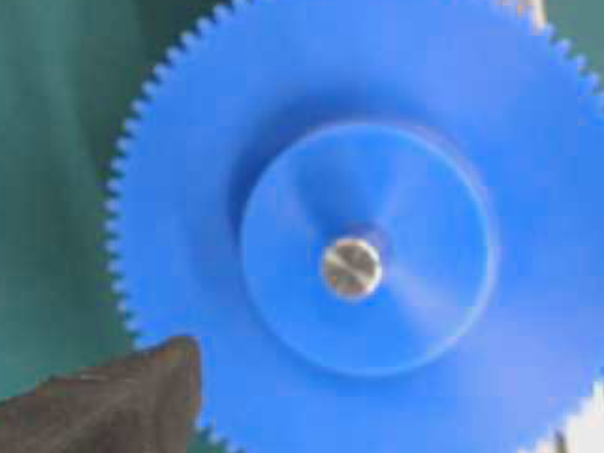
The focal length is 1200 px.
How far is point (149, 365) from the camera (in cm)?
14.6
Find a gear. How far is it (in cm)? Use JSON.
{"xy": [379, 185], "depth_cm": 26.0}
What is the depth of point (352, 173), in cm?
26.0
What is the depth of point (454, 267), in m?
0.263
